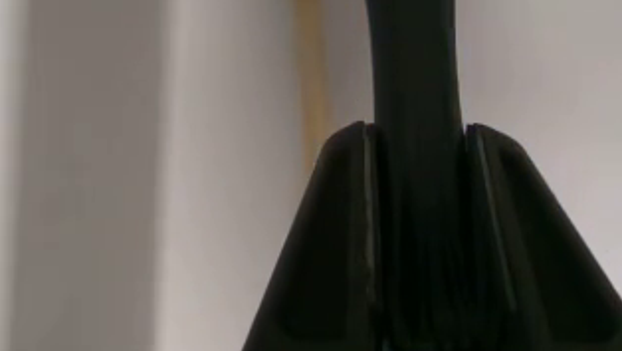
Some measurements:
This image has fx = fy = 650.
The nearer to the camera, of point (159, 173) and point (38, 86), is point (38, 86).
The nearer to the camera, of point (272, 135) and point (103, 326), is point (103, 326).
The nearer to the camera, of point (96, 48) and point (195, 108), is point (96, 48).
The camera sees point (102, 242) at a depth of 31.8 cm.
